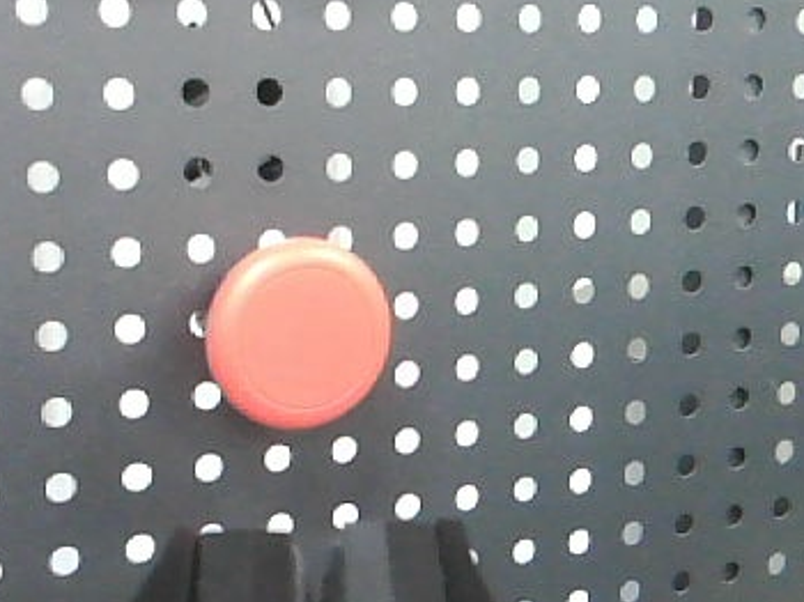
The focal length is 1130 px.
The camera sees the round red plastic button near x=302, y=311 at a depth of 8.9 inches.
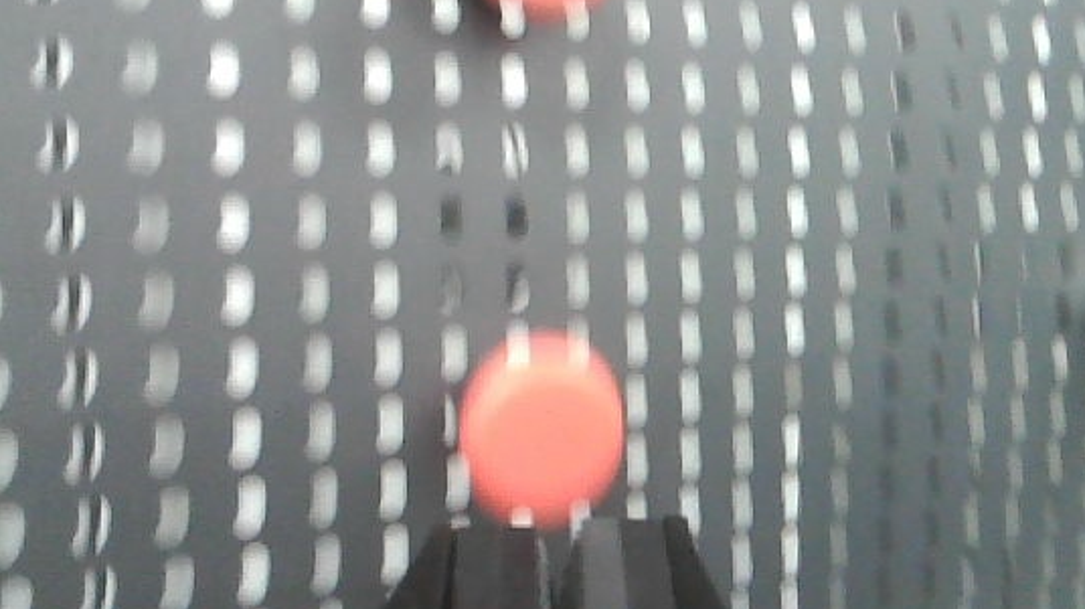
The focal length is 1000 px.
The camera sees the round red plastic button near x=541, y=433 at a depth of 8.9 inches.
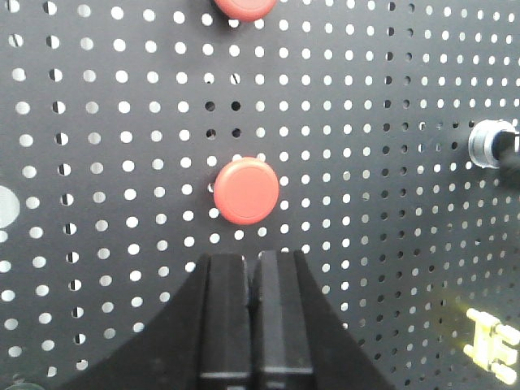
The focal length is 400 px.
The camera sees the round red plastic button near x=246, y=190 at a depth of 9.0 inches.
